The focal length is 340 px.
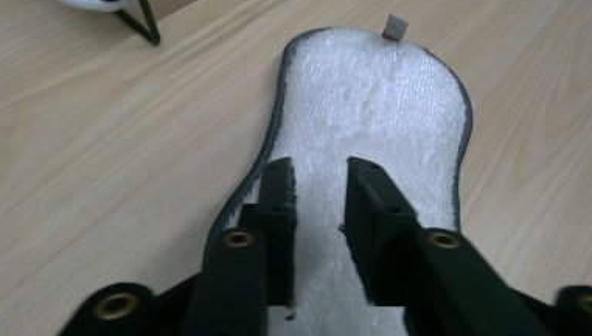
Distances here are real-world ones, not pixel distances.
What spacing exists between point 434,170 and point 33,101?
7.32 inches

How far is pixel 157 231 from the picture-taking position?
0.442 ft

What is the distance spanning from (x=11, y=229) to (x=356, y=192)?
5.21 inches

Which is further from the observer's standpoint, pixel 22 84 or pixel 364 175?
pixel 22 84

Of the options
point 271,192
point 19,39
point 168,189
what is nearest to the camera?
point 271,192

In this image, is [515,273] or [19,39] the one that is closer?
[515,273]

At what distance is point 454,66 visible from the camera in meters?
0.20

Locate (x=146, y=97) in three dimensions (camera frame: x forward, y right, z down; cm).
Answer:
(16.1, -7.2, -3.4)

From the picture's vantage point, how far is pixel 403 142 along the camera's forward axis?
0.15 m

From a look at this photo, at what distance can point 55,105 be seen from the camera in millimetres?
153

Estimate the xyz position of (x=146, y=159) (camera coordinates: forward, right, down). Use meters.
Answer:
(0.147, -0.066, -0.004)

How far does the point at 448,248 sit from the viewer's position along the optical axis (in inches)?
2.66

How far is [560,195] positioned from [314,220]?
0.13 metres

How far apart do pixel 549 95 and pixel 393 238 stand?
18.2cm

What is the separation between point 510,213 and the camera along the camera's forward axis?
0.520 ft

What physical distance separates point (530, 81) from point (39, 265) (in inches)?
10.26

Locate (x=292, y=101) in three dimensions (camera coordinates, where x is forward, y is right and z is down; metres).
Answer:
(0.163, -0.002, -0.032)

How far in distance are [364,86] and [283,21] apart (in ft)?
0.22

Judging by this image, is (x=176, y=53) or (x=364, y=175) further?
(x=176, y=53)

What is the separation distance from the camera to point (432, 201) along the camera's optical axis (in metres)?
0.14

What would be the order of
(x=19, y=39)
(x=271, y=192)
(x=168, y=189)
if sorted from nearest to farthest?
(x=271, y=192), (x=168, y=189), (x=19, y=39)

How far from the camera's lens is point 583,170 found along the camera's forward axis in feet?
0.57

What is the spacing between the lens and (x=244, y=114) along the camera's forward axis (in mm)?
164
